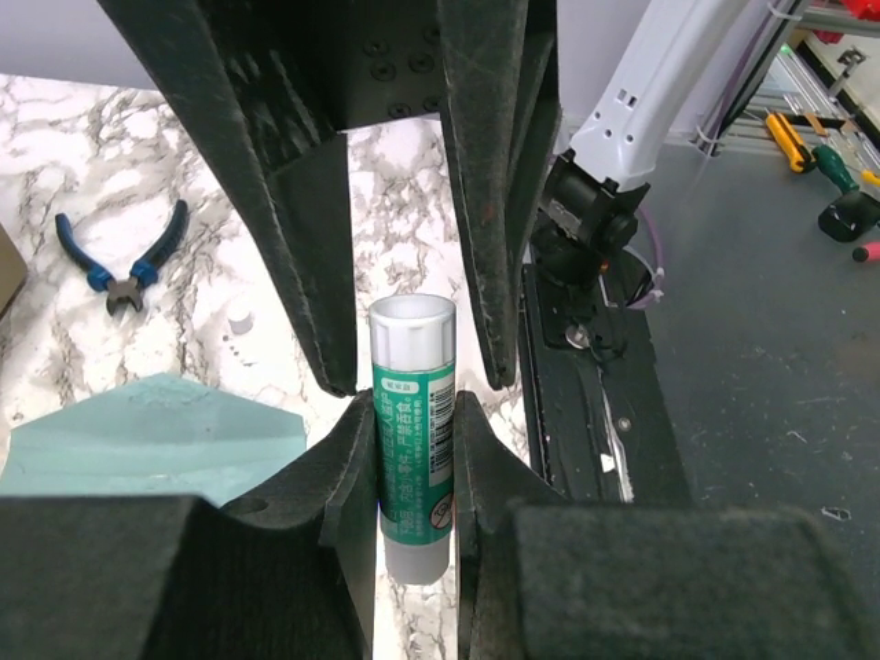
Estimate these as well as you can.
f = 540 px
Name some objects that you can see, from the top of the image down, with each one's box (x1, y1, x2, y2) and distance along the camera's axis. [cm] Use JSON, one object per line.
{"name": "yellow utility knife", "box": [766, 113, 817, 173], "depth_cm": 75.5}
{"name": "green screwdriver", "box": [813, 144, 859, 194], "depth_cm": 75.6}
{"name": "blue pliers", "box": [55, 201, 188, 315], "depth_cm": 49.6}
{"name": "cardboard box", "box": [0, 226, 28, 316], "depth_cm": 46.9}
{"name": "white plastic cap", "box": [370, 294, 455, 584], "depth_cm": 11.3}
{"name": "white plastic cap", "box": [227, 298, 253, 336], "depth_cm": 50.7}
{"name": "light green paper", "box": [0, 374, 305, 506], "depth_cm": 42.6}

